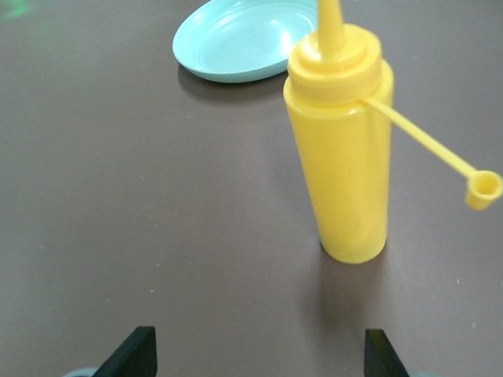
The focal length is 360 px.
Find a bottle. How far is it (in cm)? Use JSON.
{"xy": [337, 68], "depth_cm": 13.2}
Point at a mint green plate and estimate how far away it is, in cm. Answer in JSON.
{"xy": [239, 39], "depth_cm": 43.5}
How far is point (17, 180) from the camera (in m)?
0.379
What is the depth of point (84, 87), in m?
0.460
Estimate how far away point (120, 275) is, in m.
0.282
